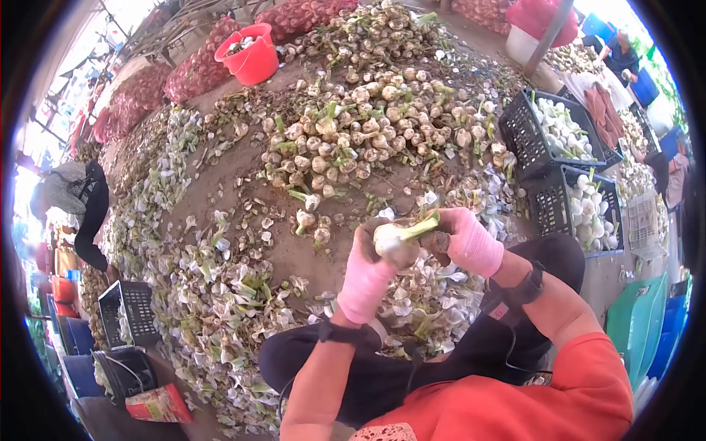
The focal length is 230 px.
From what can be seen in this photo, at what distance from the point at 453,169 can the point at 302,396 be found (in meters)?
0.769

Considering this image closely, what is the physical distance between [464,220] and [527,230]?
640mm

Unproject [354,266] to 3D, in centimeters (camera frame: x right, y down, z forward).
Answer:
(-0.1, 6.1, 27.9)

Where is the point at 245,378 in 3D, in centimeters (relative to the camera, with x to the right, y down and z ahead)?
(-35.6, 52.2, 52.8)

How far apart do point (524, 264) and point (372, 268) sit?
200 mm

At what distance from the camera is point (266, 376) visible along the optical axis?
270 mm

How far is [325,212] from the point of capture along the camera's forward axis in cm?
74.7

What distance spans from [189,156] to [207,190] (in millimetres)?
283

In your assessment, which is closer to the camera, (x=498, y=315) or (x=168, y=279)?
(x=498, y=315)

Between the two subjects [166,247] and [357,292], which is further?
[166,247]

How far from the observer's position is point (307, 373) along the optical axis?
0.242m

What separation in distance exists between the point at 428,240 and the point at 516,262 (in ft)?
0.409

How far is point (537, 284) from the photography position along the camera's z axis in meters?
0.213

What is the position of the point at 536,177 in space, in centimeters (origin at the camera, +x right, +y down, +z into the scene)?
(67.3, -14.8, 62.6)

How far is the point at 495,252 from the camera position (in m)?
0.235

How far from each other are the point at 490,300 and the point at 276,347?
0.318 m

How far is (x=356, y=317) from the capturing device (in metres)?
0.256

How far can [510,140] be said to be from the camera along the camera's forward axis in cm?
72.1

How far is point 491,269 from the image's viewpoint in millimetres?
234

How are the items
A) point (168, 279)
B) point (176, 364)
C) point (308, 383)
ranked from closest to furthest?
point (308, 383), point (176, 364), point (168, 279)

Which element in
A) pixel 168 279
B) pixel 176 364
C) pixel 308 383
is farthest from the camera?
pixel 168 279

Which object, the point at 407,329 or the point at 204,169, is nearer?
the point at 407,329

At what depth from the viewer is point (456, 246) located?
25.0cm
